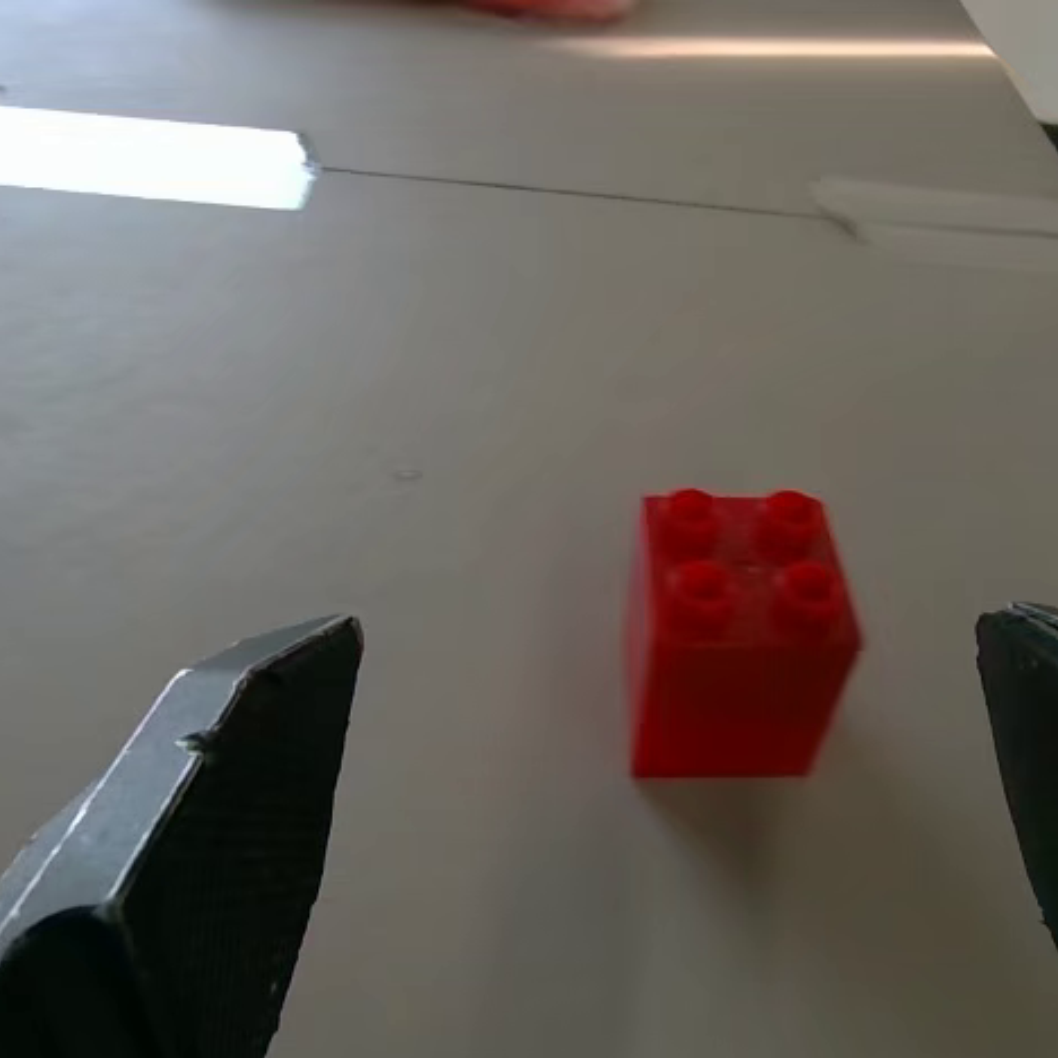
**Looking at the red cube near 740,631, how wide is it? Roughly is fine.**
Roughly 32mm.

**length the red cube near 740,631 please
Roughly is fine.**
Estimated 47mm.

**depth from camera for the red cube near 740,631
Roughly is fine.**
Somewhere near 129mm.

